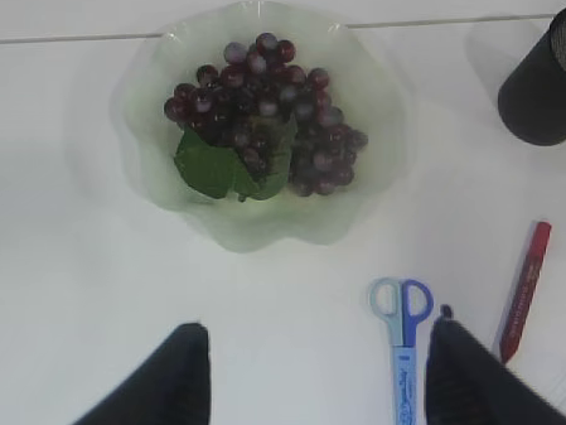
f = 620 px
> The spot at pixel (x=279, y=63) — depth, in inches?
20.2 in
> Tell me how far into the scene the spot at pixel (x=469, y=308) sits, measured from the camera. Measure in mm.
513 mm
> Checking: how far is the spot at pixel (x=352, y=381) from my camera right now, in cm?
48.8 cm
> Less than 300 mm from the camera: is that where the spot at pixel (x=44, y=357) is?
no
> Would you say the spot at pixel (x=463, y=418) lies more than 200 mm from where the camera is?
no
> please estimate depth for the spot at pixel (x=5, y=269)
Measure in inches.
19.4 in
